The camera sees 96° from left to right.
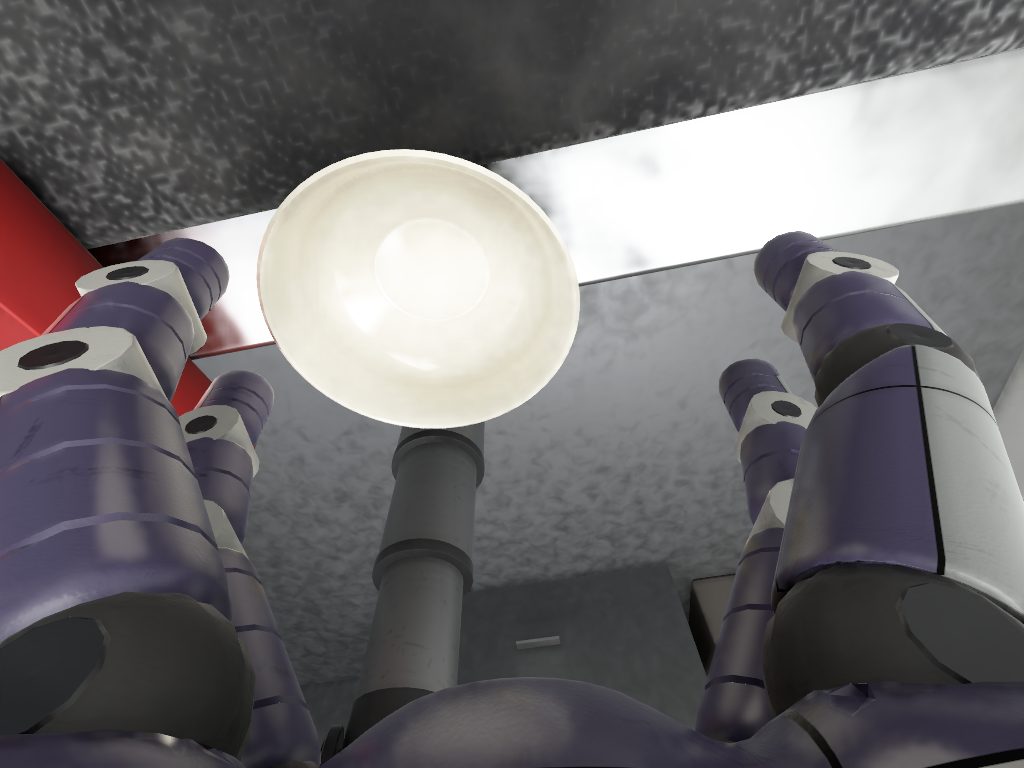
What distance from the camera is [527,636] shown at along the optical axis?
175.7 centimetres

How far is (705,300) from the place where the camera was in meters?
1.249

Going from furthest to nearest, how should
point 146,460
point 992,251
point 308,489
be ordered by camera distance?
1. point 308,489
2. point 992,251
3. point 146,460

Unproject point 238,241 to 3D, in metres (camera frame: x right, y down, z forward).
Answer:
(-0.151, -0.079, 0.256)

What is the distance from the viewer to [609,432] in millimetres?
1503

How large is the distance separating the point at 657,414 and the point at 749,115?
51.36 inches

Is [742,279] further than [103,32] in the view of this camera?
Yes

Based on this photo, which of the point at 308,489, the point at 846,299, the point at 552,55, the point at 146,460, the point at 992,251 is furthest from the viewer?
the point at 308,489

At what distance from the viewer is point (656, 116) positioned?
210 millimetres

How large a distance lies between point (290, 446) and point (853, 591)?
5.361ft

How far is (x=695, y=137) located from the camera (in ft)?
0.769

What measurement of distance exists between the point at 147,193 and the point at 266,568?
199.8cm

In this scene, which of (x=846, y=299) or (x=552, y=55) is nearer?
(x=846, y=299)

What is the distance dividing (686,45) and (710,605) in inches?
82.65

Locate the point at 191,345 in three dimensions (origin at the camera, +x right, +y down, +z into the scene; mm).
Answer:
(-100, -12, 144)

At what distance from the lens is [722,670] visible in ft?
0.354

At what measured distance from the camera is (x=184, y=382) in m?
0.287

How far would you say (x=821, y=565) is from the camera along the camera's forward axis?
0.065 meters

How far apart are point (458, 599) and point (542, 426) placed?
3.095ft

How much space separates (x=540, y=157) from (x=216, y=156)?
0.153m

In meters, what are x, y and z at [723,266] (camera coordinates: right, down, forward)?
(0.547, -0.304, 1.196)

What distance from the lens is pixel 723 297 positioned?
1246 mm

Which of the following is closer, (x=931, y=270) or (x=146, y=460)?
(x=146, y=460)
